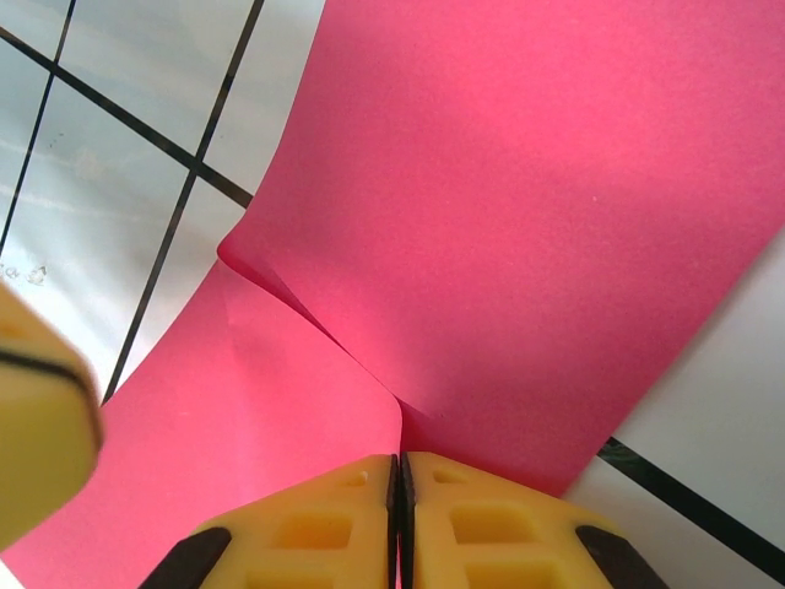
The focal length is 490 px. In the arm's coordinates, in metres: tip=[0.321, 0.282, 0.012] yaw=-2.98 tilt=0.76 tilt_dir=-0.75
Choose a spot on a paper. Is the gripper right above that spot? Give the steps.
Paper: at (528, 221)
Spot straight below the gripper: (410, 475)
Offset right in the image ≈ 0.026 m
Offset up in the image ≈ 0.046 m
Image right, in the arm's axes = (cos(yaw), sin(yaw)) = (cos(-2.98), sin(-2.98)) = (-0.987, -0.161)
Image up, in the arm's axes = (-sin(yaw), cos(yaw)) = (0.161, -0.987)
Move = offset right × image right + offset up × image up = 0.026 × (-0.987, -0.161) + 0.046 × (0.161, -0.987) = (-0.018, -0.050) m
Target = tip + move = (0.321, 0.282) + (-0.018, -0.050) = (0.303, 0.232) m
Length of the move = √((-0.018)² + (-0.050)²) = 0.053 m
Lined up (within 0.02 m)? 0.053 ≥ 0.02, so no
